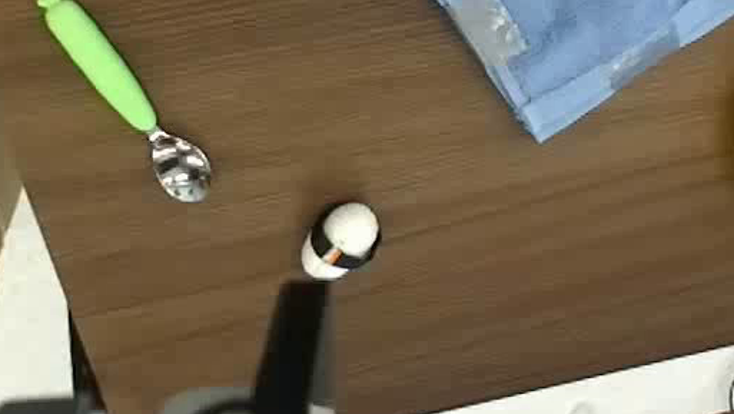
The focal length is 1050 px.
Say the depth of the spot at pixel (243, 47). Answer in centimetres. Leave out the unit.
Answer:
61.0
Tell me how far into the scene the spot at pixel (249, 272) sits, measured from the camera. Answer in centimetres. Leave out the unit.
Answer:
68.4
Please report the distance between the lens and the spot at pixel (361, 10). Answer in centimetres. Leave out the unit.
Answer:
60.5
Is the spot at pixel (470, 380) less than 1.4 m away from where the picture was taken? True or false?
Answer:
True
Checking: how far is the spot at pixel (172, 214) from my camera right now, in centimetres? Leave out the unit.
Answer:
65.7
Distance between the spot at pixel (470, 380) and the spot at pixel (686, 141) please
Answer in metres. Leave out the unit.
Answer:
0.226
